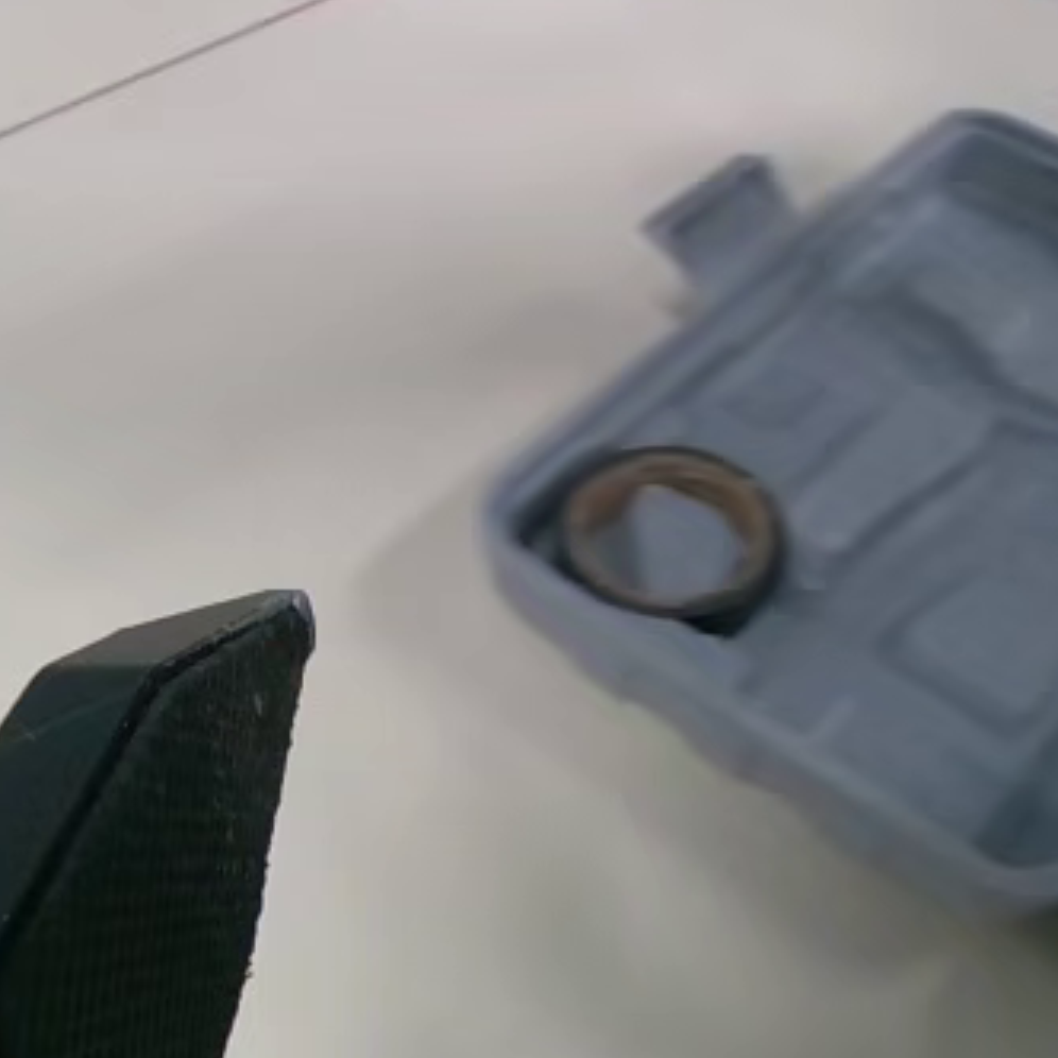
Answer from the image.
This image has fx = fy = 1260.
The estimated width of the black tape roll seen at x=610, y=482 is four centimetres.
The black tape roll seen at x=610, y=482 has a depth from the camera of twenty-four centimetres.
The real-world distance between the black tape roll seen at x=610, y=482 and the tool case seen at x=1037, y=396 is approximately ten centimetres.
